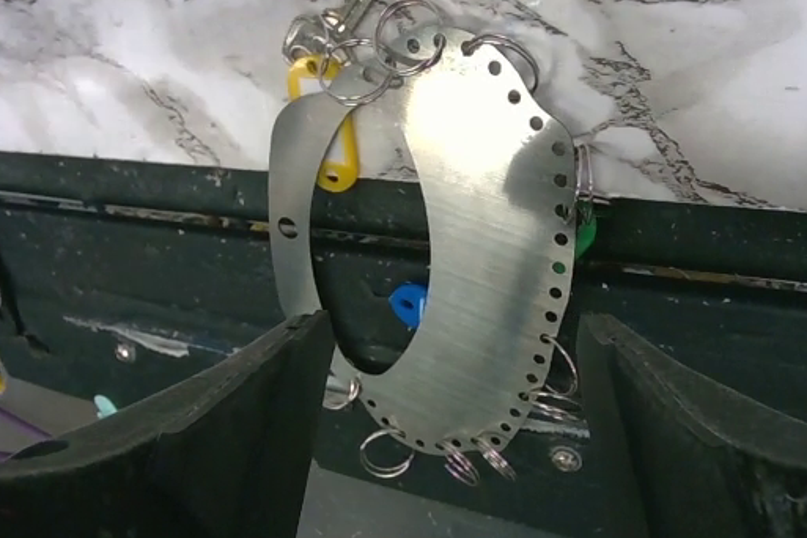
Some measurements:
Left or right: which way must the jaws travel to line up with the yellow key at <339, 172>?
left
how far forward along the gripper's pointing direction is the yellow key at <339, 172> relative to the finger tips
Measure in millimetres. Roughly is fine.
82 mm
